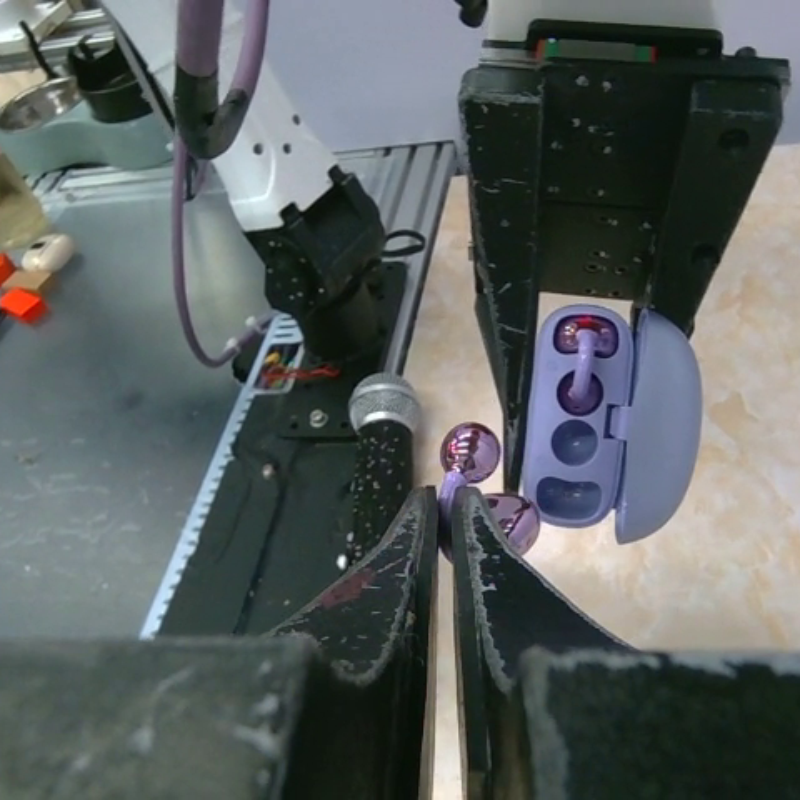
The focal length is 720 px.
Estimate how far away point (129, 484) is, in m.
0.55
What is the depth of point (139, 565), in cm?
49.4
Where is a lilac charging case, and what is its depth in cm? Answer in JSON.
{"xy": [607, 457], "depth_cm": 19.9}
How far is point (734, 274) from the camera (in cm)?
57.6
